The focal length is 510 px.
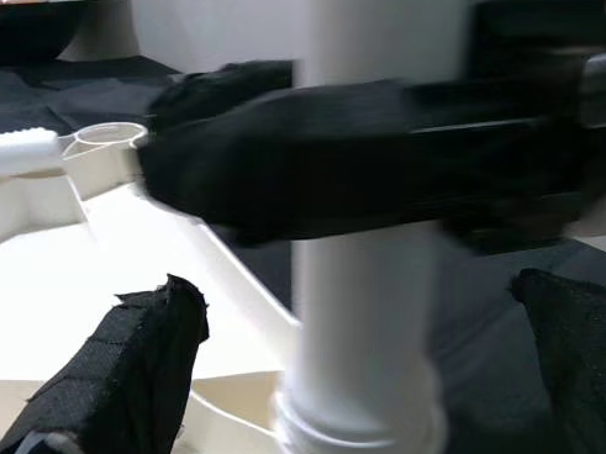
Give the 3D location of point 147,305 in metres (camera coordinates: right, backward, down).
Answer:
(-0.026, -0.083, 0.013)

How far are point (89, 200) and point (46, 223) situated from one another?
4.1 centimetres

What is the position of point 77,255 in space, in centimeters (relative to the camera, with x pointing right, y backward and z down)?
(-14.7, -33.2, 1.9)

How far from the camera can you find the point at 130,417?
0.224 feet

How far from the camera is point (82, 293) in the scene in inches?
11.69

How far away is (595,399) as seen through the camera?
0.233 feet

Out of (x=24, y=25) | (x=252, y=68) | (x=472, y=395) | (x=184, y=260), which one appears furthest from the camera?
(x=24, y=25)

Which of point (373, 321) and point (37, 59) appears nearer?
point (373, 321)

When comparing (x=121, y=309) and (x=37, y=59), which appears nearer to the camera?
(x=121, y=309)

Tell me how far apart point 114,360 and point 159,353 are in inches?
0.40

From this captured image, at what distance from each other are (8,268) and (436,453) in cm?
28.0

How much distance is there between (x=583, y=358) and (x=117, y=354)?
7.0cm

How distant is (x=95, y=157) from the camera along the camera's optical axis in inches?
16.47

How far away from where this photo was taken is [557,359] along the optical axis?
8.2 cm

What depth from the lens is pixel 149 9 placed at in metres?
0.906

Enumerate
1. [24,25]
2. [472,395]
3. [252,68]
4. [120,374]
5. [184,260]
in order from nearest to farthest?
[120,374], [252,68], [472,395], [184,260], [24,25]

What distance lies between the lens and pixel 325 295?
13.9 centimetres

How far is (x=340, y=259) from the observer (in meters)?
0.131

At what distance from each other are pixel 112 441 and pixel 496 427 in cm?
18.1

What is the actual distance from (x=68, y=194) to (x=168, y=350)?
34.2 centimetres

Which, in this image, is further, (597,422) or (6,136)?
(6,136)

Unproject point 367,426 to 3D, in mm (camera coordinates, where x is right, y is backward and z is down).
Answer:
(20, -150, 61)

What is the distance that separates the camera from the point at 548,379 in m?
0.085
